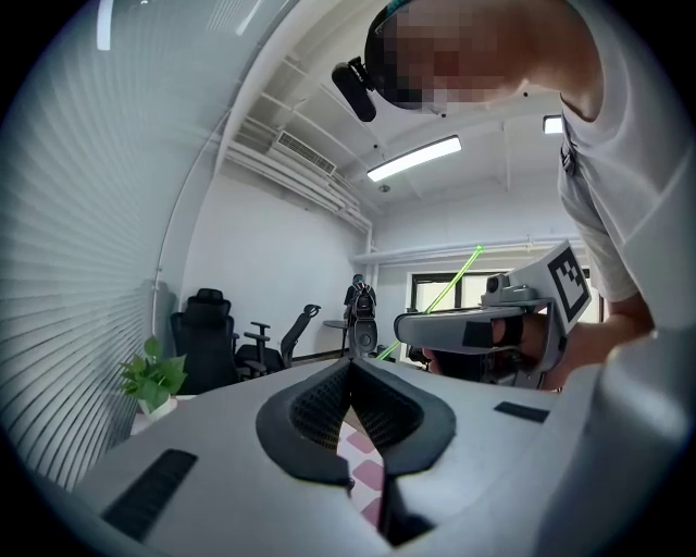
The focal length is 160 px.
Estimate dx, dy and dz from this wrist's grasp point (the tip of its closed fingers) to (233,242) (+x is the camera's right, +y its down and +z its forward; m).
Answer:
(-1.523, -0.527, 1.759)

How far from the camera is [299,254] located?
2.617 metres

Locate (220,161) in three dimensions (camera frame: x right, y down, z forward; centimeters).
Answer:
(-151.2, -137.8, 138.3)

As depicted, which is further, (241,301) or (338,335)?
(338,335)

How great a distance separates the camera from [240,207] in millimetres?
1931

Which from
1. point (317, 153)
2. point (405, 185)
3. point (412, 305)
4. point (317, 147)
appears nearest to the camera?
point (317, 153)

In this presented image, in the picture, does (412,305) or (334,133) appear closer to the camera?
(334,133)

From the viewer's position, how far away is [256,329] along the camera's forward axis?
6.744 ft

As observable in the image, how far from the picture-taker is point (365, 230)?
3410 millimetres

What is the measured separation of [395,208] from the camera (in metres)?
3.290

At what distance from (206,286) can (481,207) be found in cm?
414.0

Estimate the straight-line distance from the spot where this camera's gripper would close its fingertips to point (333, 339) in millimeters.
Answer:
3156

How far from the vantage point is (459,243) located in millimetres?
1993

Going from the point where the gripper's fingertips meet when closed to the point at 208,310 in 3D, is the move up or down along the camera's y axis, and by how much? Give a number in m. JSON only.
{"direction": "down", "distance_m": 0.204}

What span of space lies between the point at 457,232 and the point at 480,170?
43.85 inches

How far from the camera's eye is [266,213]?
7.279ft

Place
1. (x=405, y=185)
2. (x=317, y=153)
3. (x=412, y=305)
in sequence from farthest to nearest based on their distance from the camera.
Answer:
1. (x=412, y=305)
2. (x=405, y=185)
3. (x=317, y=153)

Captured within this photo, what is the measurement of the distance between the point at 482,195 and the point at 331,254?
2.929 metres

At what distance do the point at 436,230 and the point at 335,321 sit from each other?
2472 millimetres

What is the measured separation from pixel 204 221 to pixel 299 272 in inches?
61.04

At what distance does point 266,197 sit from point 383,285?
272.6 cm

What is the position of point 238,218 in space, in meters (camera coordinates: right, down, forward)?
(-1.496, -0.819, 1.915)

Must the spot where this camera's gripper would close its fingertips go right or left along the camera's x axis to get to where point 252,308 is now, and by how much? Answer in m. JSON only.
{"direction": "left", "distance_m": 1.322}

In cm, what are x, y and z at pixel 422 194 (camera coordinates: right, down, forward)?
(144.8, -163.5, 281.8)

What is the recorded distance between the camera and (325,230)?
303.3cm

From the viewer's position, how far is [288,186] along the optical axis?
7.163ft

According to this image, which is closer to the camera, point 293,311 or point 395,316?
point 293,311
